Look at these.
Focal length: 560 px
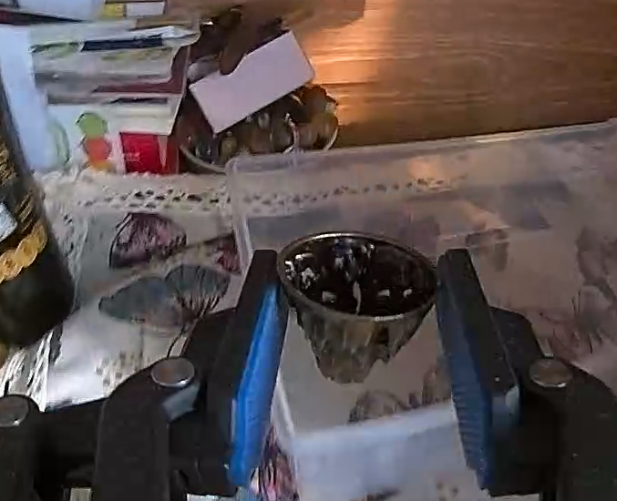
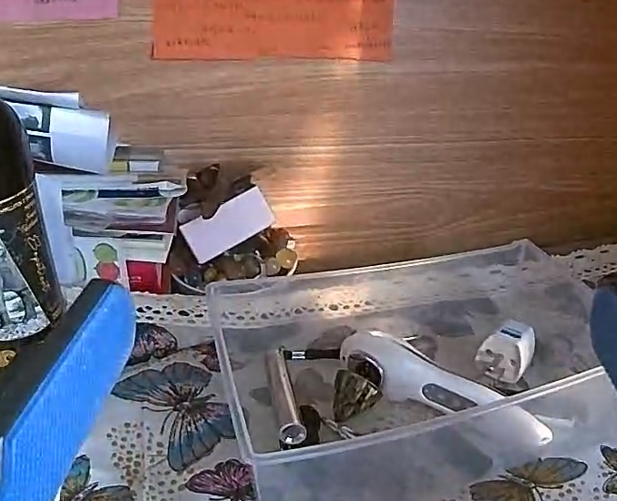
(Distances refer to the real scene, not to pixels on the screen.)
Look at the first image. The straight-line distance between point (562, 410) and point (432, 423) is 4.2 in.
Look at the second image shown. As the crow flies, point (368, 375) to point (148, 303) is 6.5 in.
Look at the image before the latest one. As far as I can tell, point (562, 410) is 2.8 in from the camera.
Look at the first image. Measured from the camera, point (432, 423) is 6.8 in away.
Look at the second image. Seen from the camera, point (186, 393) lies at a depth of 14.6 in.
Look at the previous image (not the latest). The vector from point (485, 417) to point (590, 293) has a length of 10.4 in.
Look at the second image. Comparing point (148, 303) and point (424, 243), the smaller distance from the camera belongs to point (148, 303).
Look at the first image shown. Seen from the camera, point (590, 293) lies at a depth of 11.9 in.
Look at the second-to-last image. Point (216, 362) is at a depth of 3.5 in.
